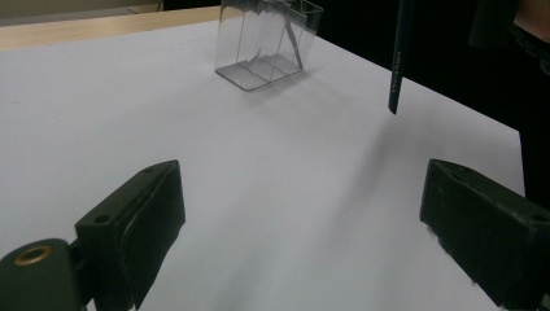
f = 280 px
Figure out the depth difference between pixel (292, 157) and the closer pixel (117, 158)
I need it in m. Approx. 0.052 m
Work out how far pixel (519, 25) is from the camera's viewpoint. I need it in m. Approx. 0.208 m
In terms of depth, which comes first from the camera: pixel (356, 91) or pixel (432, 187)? Pixel (432, 187)
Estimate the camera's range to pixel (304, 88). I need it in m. Approx. 0.372 m
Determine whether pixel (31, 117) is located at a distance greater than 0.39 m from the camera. No
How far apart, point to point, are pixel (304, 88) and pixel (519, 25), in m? Approx. 0.218 m
